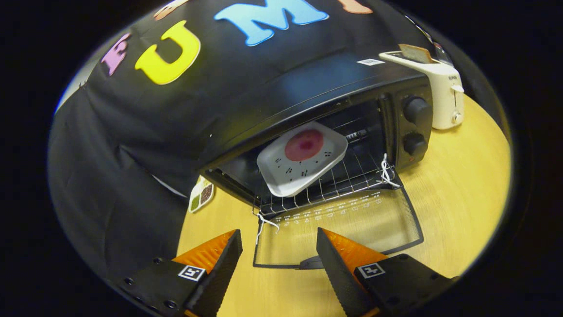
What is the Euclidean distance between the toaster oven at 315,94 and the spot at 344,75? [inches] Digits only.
2.6
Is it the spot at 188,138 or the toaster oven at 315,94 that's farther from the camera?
spot at 188,138
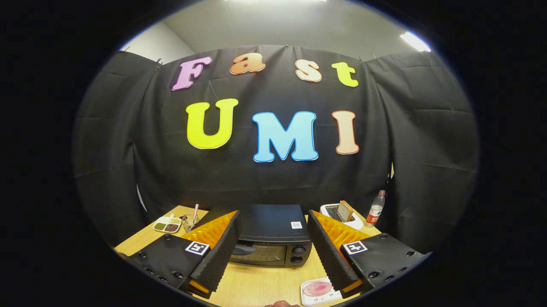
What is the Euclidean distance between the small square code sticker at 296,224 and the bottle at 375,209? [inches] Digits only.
15.3
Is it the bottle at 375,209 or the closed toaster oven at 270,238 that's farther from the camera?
bottle
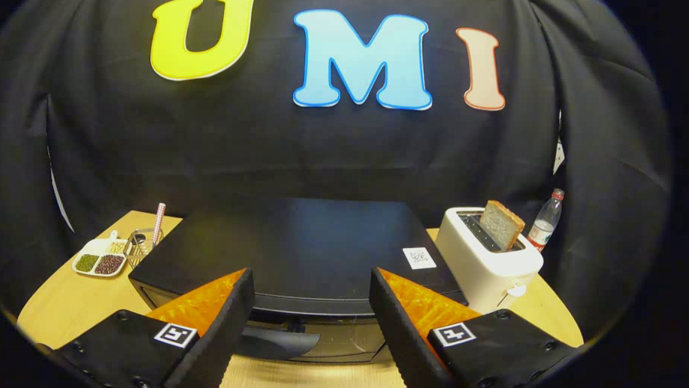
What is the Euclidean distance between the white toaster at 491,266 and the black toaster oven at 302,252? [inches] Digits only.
9.8
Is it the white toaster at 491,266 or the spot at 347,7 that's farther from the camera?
spot at 347,7
